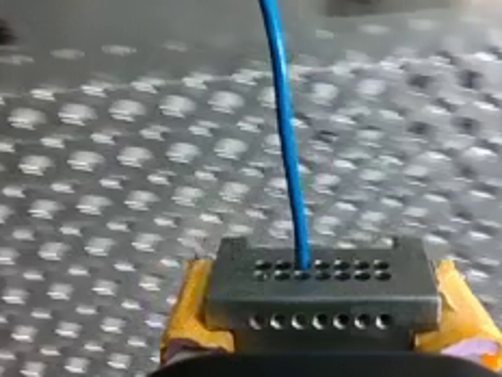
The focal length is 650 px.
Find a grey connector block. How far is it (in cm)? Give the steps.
Position in the image: (355, 304)
Endpoints: (206, 294), (438, 294)
Size in pixels = 438 - 206 = 232 px
Real size ≈ 4.0 cm
Distance from the camera = focal length · real size / size in pixels = 650 · 4.0 / 232 = 11.2 cm
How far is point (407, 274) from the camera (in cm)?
11.7
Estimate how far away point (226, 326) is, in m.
0.11
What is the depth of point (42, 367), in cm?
30.7
